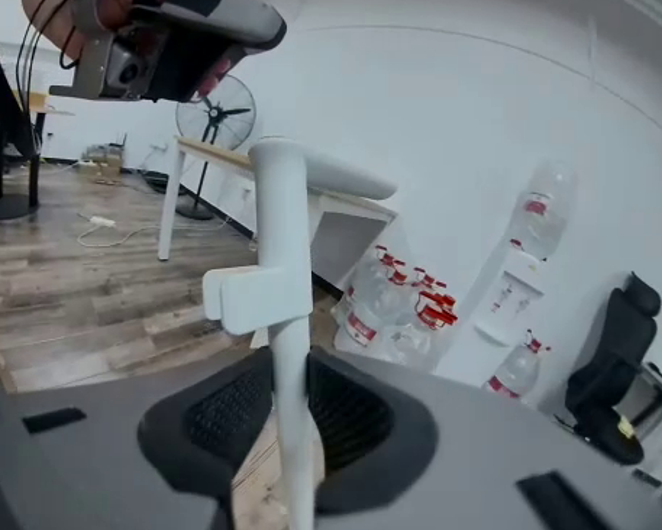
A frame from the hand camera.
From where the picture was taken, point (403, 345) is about 71.0 cm away.
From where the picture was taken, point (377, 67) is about 118.2 cm away.
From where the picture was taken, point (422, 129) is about 116.8 cm away.
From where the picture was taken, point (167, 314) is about 78.0 cm away.
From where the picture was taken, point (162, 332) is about 69.8 cm away.
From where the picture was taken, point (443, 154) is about 114.5 cm away.
